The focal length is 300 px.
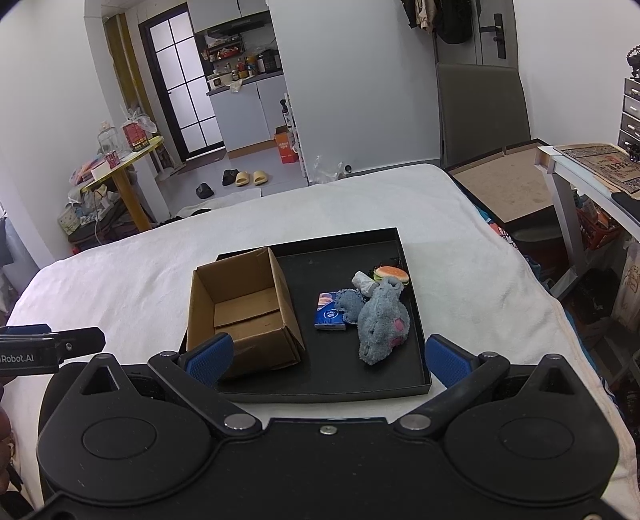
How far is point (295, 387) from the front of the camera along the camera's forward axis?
36.3cm

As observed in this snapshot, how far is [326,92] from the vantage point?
133.9 cm

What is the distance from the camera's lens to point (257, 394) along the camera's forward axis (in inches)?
13.44

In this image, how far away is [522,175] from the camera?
0.640 m

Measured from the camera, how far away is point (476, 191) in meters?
0.654

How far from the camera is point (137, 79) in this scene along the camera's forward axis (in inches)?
80.25

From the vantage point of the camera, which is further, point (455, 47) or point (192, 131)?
point (192, 131)

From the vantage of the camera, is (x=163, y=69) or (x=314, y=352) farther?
(x=163, y=69)

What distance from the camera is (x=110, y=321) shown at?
0.535 meters

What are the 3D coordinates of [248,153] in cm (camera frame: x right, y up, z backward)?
(-70.3, 97.4, -242.0)

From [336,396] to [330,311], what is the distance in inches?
5.19

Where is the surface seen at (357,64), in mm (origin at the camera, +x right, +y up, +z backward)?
(140, 1003, -1244)

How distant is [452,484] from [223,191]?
2070 millimetres

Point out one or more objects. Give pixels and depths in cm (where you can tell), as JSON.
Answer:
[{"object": "black tray", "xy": [340, 256], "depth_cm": 54.0}, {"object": "white table", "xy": [580, 164]}, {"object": "empty open cardboard box", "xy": [244, 308], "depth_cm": 47.9}, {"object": "blue tissue packet", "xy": [329, 312], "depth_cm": 42.7}, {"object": "blue-grey plush toy", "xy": [382, 320], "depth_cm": 35.3}, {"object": "brown board", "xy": [504, 184], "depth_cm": 63.9}]

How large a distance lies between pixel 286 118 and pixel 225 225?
116.9cm

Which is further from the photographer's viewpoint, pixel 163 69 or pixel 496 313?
pixel 163 69

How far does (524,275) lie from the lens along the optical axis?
40.6cm

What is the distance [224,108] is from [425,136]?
1656mm
